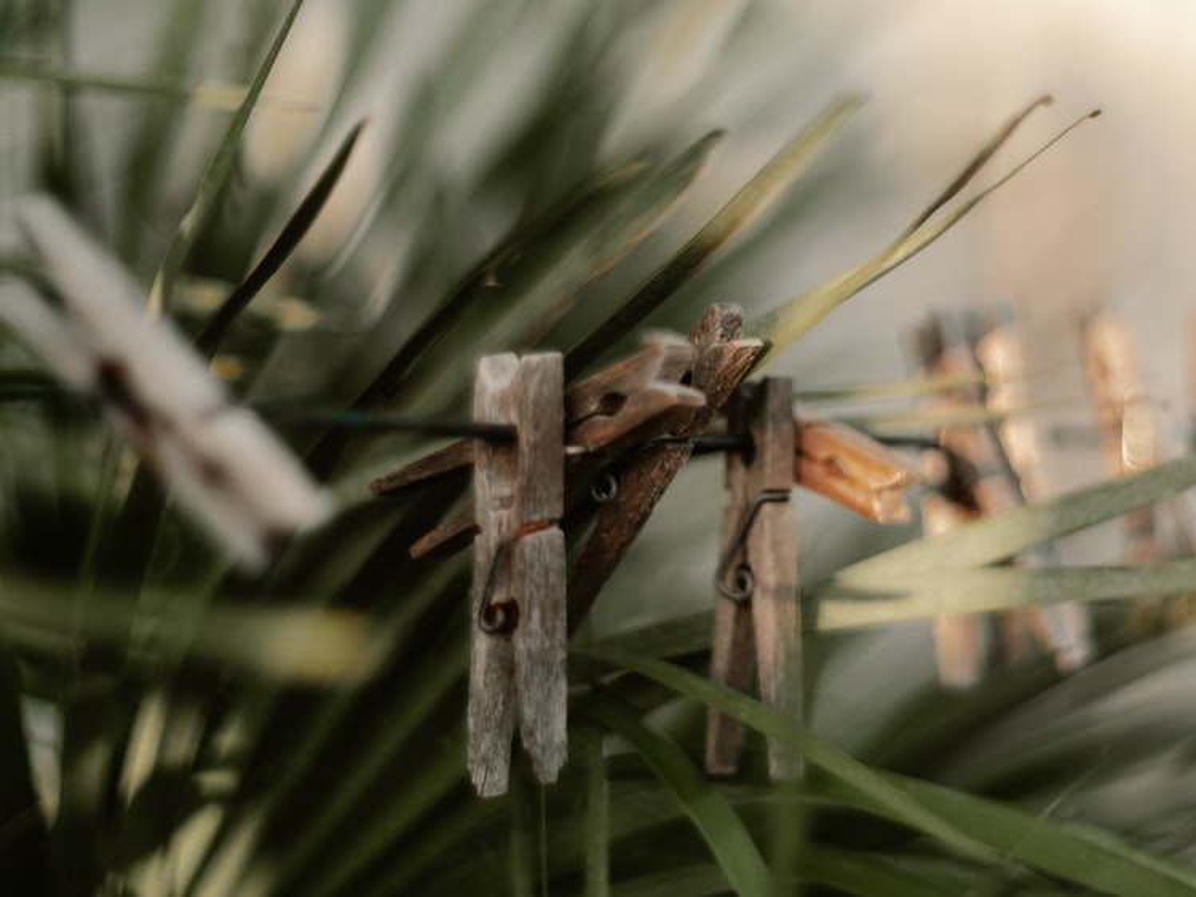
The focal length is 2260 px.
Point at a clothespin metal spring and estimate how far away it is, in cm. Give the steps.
Pixel: (736, 546)
Endpoints: (725, 597), (767, 489)
Size in the image = sqrt((767 - 725)^2 + (597 - 489)^2) = 116 px
Real size ≈ 2.2 cm
Distance from the camera = focal length * real size / size in the image = 2260 * 2.2 / 116 = 42.9 cm
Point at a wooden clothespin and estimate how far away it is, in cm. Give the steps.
Pixel: (518, 573)
Endpoints: (498, 794), (524, 356)
Size in the image = sqrt((524 - 498)^2 + (794 - 356)^2) = 439 px
Real size ≈ 7.3 cm
Distance from the camera = focal length * real size / size in the image = 2260 * 7.3 / 439 = 37.6 cm
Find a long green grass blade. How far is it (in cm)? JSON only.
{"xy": [1049, 584], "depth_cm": 39.5}
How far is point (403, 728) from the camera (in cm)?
42.3
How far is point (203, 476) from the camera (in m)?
0.312
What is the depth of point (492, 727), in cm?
38.0
